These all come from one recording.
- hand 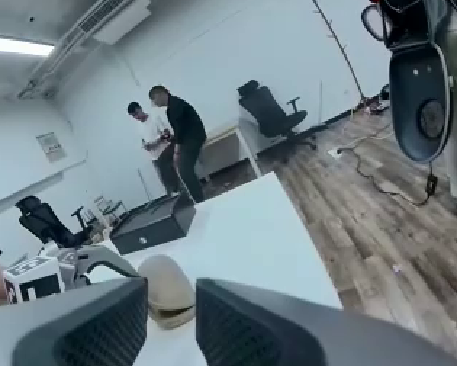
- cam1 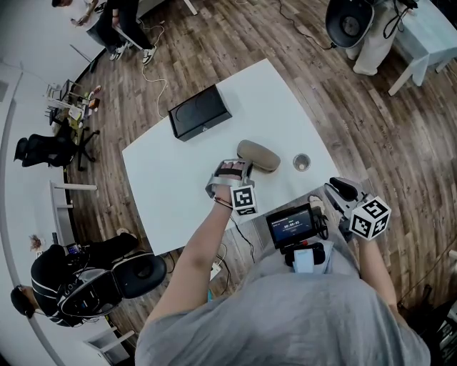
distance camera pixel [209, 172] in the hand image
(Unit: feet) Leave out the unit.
11.7
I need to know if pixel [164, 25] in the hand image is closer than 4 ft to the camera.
no
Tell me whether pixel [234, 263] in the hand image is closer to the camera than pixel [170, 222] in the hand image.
yes
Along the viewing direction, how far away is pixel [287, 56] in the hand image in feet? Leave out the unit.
9.6
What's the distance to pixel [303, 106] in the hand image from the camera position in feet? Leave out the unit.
10.5
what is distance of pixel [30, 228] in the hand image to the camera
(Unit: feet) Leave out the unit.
5.1
